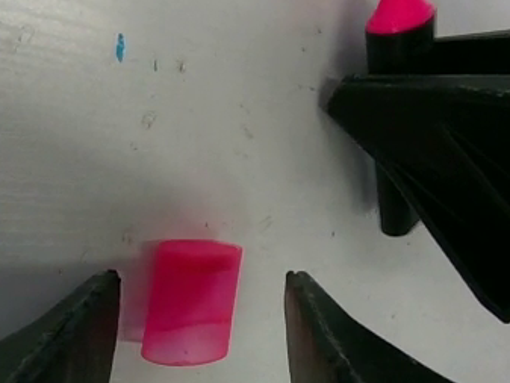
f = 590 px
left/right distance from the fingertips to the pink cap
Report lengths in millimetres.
left 5
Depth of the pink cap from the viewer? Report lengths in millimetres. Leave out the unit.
154
